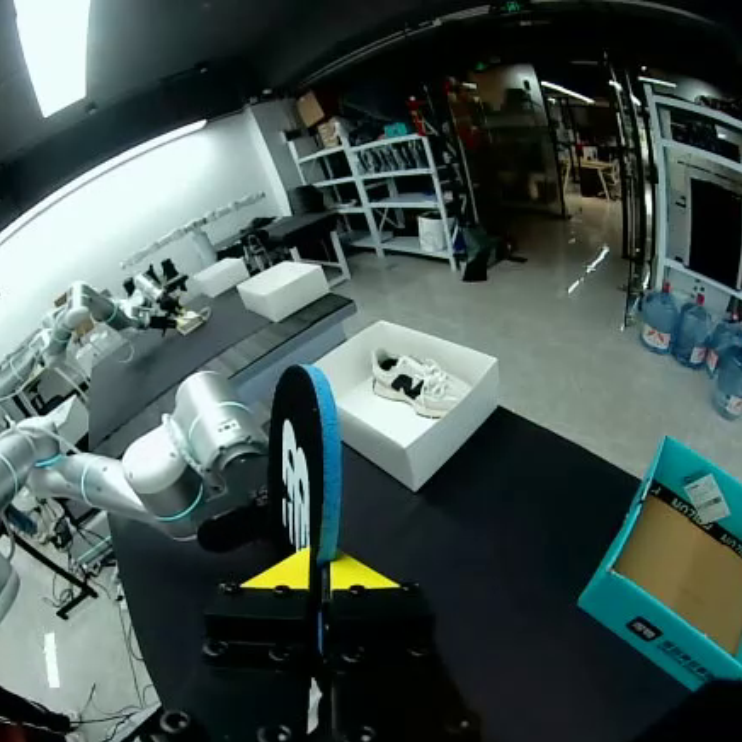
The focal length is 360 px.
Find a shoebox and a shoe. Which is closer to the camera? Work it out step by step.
Shoebox: at (422, 446), depth ≈ 63.0 cm
Shoe: at (404, 378), depth ≈ 84.8 cm
Depths: 63.0 < 84.8
Closer: shoebox
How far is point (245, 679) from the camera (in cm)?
6.2
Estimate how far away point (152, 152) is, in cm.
316.3
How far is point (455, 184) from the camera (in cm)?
263.2
